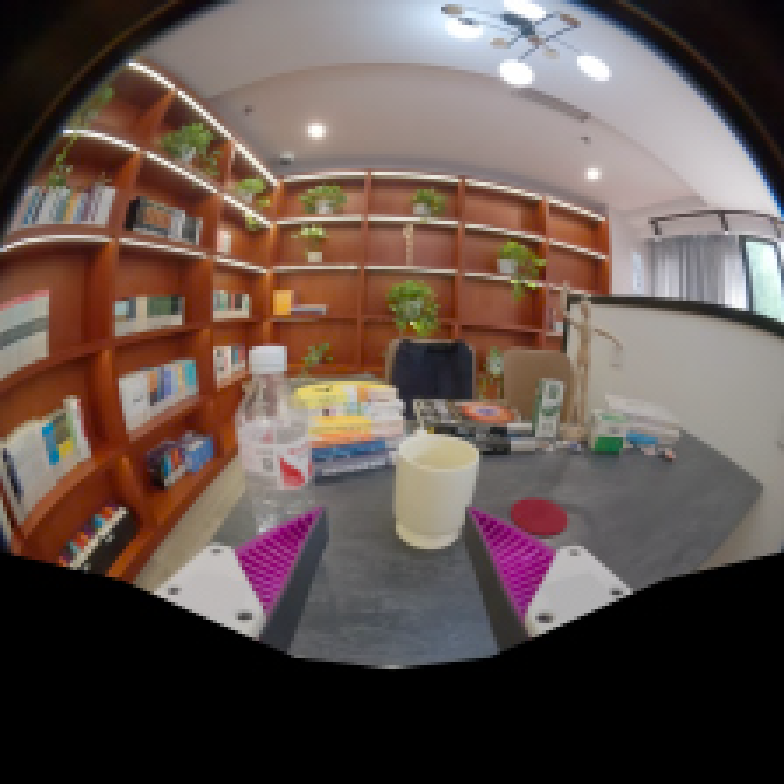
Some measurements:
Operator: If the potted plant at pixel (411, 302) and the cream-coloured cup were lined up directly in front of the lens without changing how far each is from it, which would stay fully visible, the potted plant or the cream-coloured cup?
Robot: The cream-coloured cup.
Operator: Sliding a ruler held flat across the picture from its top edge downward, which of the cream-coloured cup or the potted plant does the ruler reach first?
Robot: The potted plant.
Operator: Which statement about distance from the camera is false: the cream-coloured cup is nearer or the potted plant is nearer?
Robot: The potted plant is nearer.
